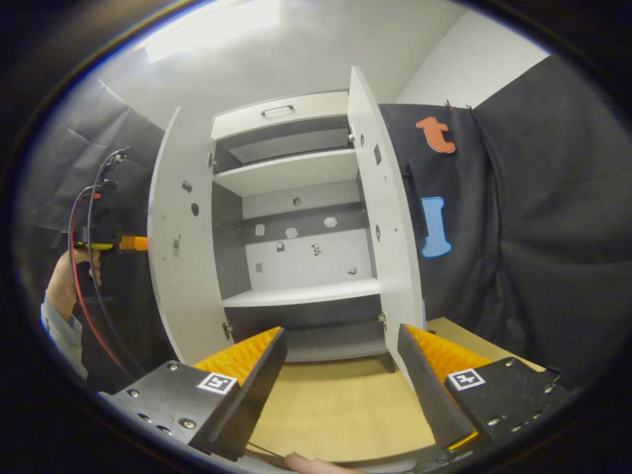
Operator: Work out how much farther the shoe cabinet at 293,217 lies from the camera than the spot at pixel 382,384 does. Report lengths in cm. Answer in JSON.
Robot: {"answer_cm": 38.2}
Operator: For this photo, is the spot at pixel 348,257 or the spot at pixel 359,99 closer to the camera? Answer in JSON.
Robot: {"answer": "spot at pixel 359,99"}
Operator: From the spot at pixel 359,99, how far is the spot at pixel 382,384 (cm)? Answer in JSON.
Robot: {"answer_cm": 84.0}
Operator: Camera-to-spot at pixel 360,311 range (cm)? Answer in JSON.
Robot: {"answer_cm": 80.4}
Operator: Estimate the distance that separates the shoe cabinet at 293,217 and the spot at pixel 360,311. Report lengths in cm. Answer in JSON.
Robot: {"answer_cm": 51.1}
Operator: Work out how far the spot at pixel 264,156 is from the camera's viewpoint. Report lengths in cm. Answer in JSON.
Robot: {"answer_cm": 78.2}
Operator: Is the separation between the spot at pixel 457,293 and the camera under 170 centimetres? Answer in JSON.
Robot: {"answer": true}
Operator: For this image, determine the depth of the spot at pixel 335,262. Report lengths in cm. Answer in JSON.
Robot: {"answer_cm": 78.8}
